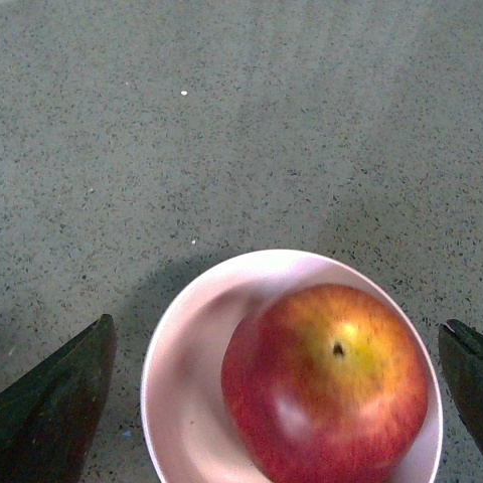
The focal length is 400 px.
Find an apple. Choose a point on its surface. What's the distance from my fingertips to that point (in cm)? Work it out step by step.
Where the fingertips would meet: at (272, 331), depth ≈ 10.2 cm
Apple: at (325, 386), depth ≈ 12.4 cm
Ahead = object depth - fingertip depth = 12.4 - 10.2 = 2.2 cm
Right of the fingertips ≈ 1.9 cm
Down from the fingertips ≈ 2.2 cm
Distance = √(ahead² + right² + down²) = √(2.2² + 1.9² + 2.2²) = 3.6 cm
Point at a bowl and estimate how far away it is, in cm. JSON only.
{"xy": [193, 443], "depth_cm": 16.8}
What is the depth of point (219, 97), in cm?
30.1
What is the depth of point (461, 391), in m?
0.091
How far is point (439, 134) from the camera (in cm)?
30.3
